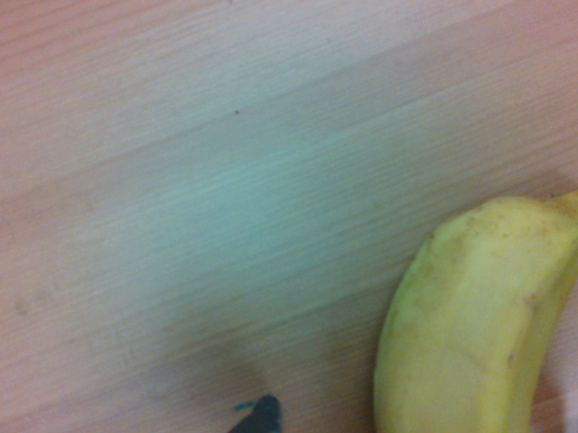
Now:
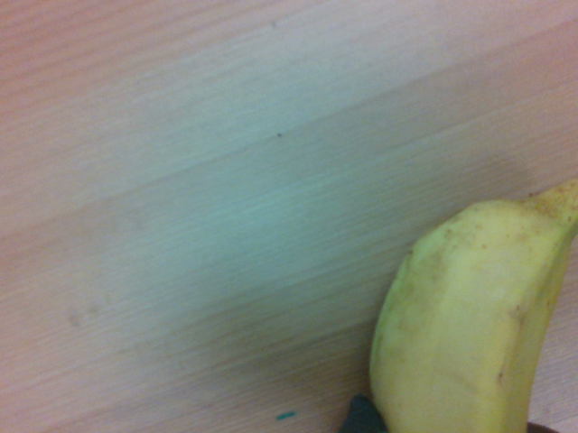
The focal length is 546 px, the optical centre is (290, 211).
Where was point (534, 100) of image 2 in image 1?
[495, 75]
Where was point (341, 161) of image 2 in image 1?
[300, 138]
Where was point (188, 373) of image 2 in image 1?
[140, 362]
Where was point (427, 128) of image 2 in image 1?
[387, 104]
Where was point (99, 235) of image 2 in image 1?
[48, 218]
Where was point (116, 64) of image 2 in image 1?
[68, 41]
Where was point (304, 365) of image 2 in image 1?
[263, 352]
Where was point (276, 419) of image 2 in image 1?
[234, 409]
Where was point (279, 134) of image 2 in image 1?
[236, 112]
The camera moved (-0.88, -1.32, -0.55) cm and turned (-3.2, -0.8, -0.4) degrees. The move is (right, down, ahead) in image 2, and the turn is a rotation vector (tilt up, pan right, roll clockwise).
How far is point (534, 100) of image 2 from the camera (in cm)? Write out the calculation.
Match in image 1: (495, 75)
Lens distortion: small
With the camera's turn undone = (495, 75) rotated by (3.2, 0.8, 0.4) degrees = (508, 43)
Parallax in y = 43 - 100 = -57 px
Pixels from centre = 43 - 211 = -168 px
Depth = (focal length · move down - pixels from centre · move ahead) / parallax = (546 · (-1.32) - (-168) · (-0.55)) / (-57) = (-720.72 - 92.4) / (-57) = -813.12 / (-57) = 14.3 cm
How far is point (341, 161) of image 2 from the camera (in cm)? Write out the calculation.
Match in image 1: (300, 138)
Lens distortion: small
With the camera's turn undone = (300, 138) rotated by (3.2, 0.8, 0.4) degrees = (308, 107)
Parallax in y = 107 - 161 = -54 px
Pixels from centre = 107 - 211 = -104 px
Depth = (focal length · move down - pixels from centre · move ahead) / parallax = (546 · (-1.32) - (-104) · (-0.55)) / (-54) = (-720.72 - 57.2) / (-54) = -777.92 / (-54) = 14.4 cm
